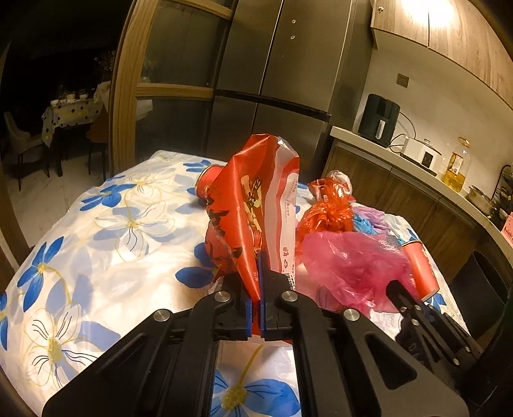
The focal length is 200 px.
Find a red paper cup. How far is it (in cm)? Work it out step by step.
Position in the image: (211, 173)
Edge pixels: (197, 196), (215, 164)
Size in pixels = √((215 − 197)² + (196 − 164)²) = 37 px
Actual size ≈ 5.4 cm
Depth = focal length × actual size / size in pixels = 200 × 5.4 / 37 = 29.2 cm
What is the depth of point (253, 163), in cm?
13.0
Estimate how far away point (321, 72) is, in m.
0.667
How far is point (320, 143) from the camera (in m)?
0.825
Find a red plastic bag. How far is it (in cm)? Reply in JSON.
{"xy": [355, 265], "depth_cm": 14.7}
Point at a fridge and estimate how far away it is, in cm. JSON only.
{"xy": [294, 65], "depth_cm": 71.6}
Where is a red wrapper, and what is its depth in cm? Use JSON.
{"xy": [252, 196], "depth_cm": 13.1}
